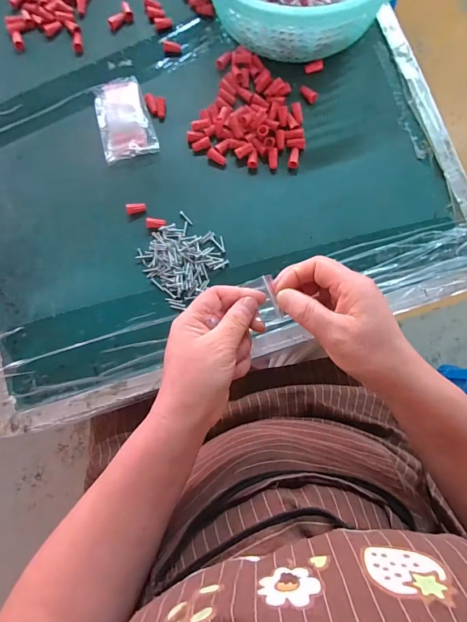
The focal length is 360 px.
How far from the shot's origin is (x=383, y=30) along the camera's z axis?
1.521ft

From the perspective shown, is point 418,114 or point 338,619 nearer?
point 338,619

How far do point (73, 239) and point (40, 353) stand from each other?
0.139 metres

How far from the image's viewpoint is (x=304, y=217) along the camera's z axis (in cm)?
43.4

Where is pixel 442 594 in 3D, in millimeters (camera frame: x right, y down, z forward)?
(100, 136, 174)

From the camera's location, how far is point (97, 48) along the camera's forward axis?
480 millimetres

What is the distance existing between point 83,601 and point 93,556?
0.026 meters

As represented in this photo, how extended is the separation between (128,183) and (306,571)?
422 millimetres

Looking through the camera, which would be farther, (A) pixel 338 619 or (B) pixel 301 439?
(B) pixel 301 439

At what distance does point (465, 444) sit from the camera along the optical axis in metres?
0.269

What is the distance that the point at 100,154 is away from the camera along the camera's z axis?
447mm

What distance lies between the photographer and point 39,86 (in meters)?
0.474

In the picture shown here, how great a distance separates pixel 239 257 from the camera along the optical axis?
428mm

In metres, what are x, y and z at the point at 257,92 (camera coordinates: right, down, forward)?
(0.030, -0.275, 0.457)

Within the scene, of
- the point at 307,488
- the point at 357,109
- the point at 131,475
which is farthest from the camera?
the point at 357,109

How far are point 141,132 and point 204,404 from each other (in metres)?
0.350

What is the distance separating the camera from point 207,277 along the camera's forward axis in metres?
0.425

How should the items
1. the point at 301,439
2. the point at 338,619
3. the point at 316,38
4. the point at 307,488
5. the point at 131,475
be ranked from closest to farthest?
the point at 338,619
the point at 131,475
the point at 307,488
the point at 301,439
the point at 316,38

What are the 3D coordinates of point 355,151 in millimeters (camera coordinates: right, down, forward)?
(150, -196, 448)

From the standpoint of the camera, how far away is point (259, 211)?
440mm

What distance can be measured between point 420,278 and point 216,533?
33.8 cm

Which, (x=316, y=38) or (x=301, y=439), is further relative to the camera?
(x=316, y=38)

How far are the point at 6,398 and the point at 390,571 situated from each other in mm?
414
